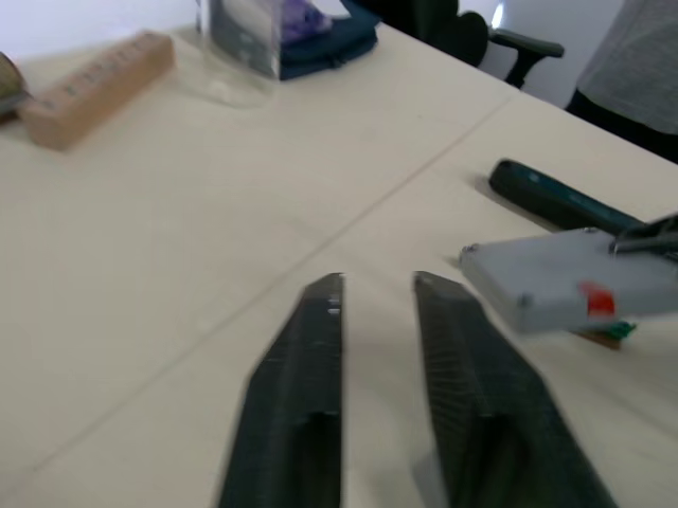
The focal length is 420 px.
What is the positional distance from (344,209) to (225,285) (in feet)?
0.43

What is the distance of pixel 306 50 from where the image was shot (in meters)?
0.49

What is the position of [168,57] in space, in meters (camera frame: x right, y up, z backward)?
(-0.195, 0.223, -0.474)

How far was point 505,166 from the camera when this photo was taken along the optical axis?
1.361 ft

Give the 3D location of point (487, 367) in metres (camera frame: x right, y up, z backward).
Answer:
(0.023, -0.018, -0.063)

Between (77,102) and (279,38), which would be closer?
(77,102)

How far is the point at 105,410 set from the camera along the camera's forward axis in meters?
0.22

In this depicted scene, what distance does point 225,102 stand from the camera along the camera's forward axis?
0.45 metres

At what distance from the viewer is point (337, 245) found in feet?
1.11

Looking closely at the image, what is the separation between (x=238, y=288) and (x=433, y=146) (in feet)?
0.97

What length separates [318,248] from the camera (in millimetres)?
330

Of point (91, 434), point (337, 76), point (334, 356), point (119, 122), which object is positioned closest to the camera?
point (334, 356)

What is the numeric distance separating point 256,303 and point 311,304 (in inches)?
8.23

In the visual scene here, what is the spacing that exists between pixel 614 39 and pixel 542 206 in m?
0.64

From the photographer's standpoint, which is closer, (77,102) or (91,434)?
(91,434)

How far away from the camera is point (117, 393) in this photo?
0.741 ft

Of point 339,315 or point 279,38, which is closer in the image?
point 339,315

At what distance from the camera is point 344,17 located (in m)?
0.51

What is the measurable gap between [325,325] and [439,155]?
429 mm

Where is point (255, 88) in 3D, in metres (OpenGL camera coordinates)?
(-0.088, 0.172, -0.436)

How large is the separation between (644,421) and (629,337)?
0.244 feet

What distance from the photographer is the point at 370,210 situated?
0.38 meters

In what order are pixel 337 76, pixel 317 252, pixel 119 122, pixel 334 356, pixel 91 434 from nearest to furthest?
pixel 334 356 → pixel 91 434 → pixel 317 252 → pixel 119 122 → pixel 337 76
